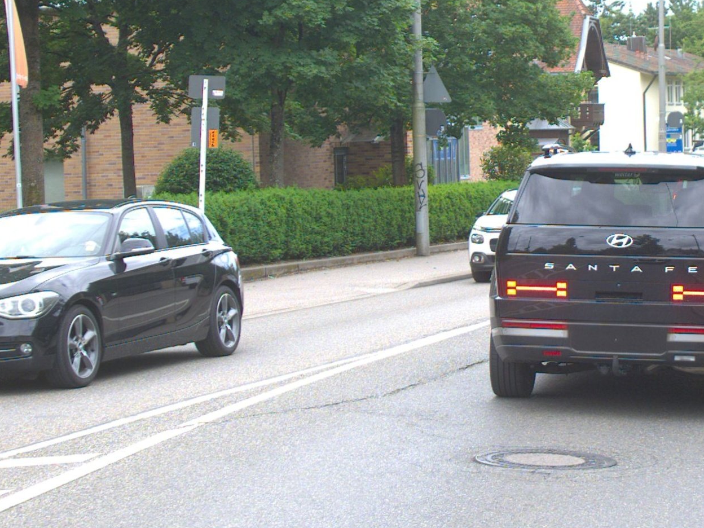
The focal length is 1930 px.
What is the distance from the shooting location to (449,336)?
1864cm

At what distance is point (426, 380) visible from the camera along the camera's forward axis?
48.6ft

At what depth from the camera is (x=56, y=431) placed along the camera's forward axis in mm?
11857

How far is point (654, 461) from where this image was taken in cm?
1084

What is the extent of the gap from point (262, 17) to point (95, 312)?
21898 millimetres

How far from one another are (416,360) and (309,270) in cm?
1658

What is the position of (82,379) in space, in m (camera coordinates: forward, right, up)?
(15.53, -2.17, -0.92)

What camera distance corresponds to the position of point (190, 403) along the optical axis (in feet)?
43.3

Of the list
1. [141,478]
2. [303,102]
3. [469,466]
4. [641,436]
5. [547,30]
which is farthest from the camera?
[547,30]

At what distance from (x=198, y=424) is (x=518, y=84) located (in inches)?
1585

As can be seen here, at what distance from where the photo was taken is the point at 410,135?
51614 mm

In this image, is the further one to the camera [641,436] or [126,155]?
[126,155]

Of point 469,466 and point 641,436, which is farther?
point 641,436

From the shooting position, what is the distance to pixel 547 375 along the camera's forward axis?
42.9 ft

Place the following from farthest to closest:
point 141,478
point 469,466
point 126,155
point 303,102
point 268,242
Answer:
1. point 126,155
2. point 303,102
3. point 268,242
4. point 469,466
5. point 141,478

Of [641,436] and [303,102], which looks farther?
[303,102]

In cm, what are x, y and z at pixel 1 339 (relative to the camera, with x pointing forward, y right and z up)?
(1442, -260, -56)

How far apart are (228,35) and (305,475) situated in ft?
88.0

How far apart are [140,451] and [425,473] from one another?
5.67ft

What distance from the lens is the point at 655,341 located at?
12072 mm

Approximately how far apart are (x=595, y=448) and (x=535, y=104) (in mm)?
39958

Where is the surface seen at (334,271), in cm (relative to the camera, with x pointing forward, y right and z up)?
(3355, -30, -12)

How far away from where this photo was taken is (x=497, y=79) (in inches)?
1957
